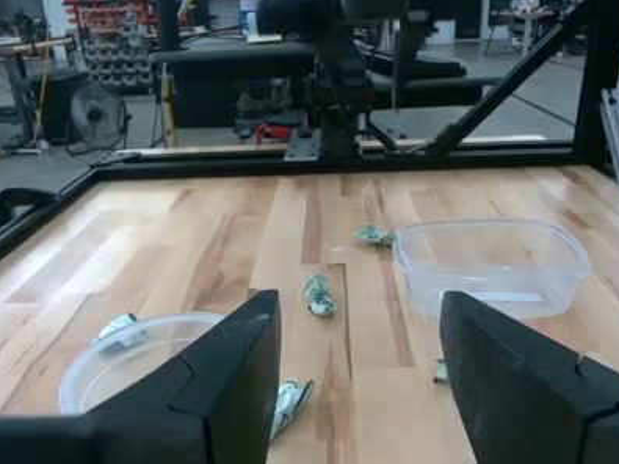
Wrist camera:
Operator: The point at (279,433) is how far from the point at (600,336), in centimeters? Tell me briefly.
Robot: My estimate is 23.9 centimeters.
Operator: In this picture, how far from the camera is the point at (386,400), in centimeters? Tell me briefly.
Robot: 32.1 centimeters or so.
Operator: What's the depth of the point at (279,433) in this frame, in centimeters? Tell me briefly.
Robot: It's about 30.3 centimeters away.
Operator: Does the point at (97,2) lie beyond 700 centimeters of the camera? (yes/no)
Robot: No.
